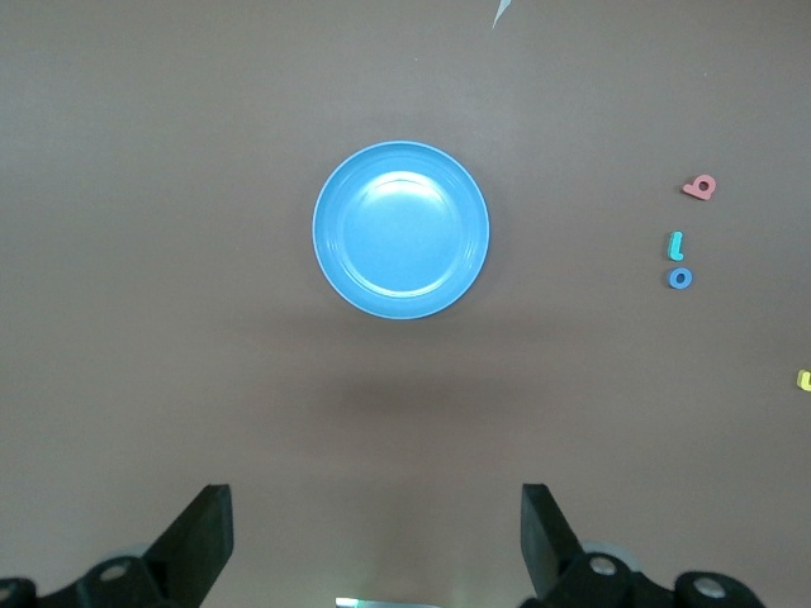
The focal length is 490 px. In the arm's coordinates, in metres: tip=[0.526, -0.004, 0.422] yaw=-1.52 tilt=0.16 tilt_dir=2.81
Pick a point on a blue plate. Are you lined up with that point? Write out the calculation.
Blue plate: pixel (401, 224)
Going straight down, the gripper lands at: (421, 278)
Error right in the image ~ -0.023 m
Error up in the image ~ 0.062 m
Image right, in the arm's axes = (cos(yaw), sin(yaw)) = (cos(-1.52), sin(-1.52)) = (0.051, -0.999)
Image up, in the arm's axes = (-sin(yaw), cos(yaw)) = (0.999, 0.051)
Move = error right * image right + error up * image up = -0.023 * (0.051, -0.999) + 0.062 * (0.999, 0.051) = (0.061, 0.026) m
Goal = tip + move = (0.526, -0.004) + (0.061, 0.026) = (0.587, 0.022) m
Length of the move = sqrt(0.061**2 + 0.026**2) = 0.066 m
Lined up (within 0.02 m)? 0.066 >= 0.02, so no
